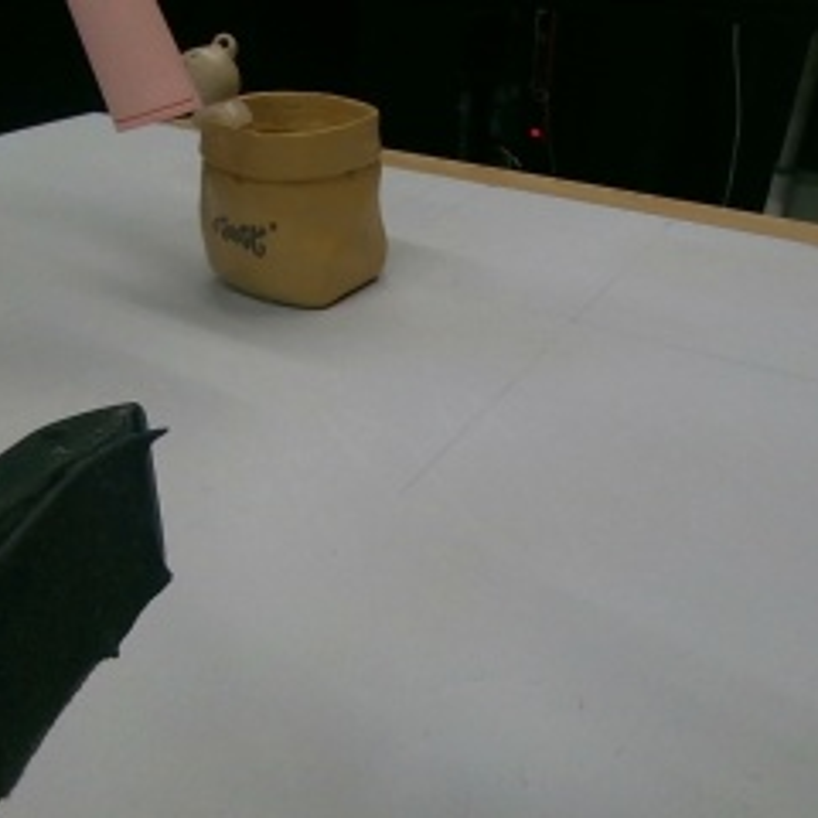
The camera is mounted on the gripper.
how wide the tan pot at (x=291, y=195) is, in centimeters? 7.6 cm
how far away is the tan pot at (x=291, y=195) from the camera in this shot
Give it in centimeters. 29.9 cm
